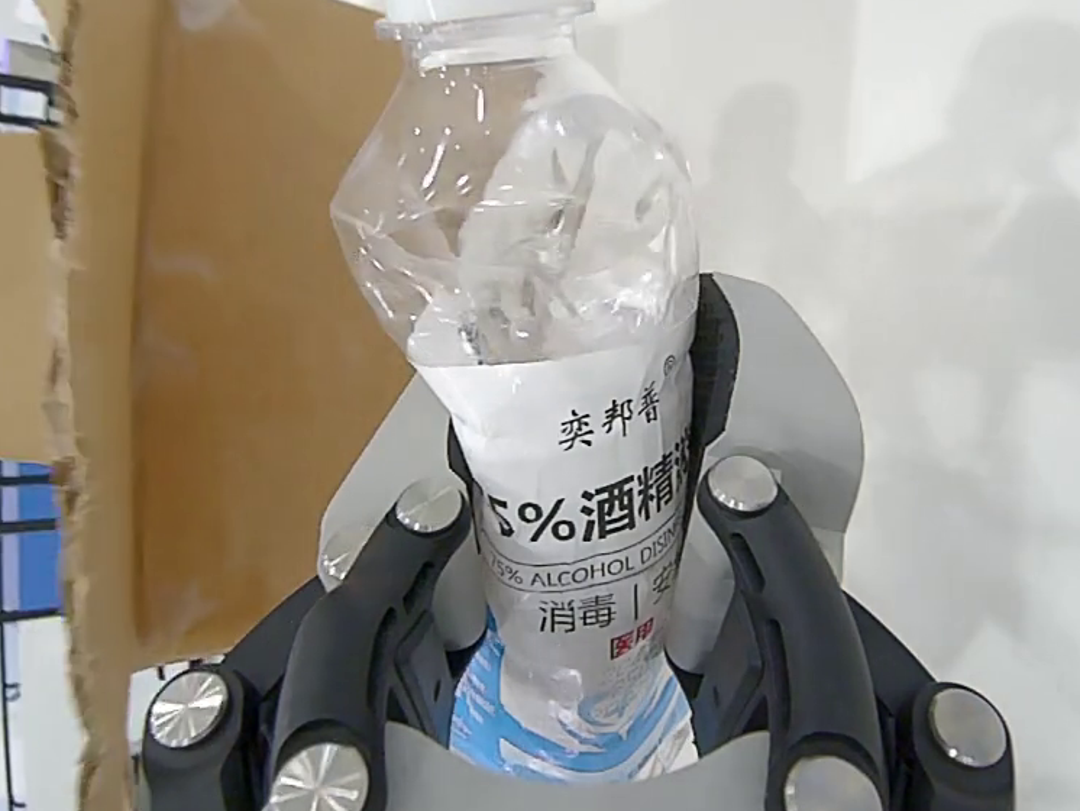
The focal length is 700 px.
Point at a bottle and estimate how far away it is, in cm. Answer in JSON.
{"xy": [514, 215], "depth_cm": 8.2}
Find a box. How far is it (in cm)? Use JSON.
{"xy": [159, 320], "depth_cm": 22.1}
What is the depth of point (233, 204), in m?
0.234
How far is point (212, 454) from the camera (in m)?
0.227
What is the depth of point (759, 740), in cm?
6.5
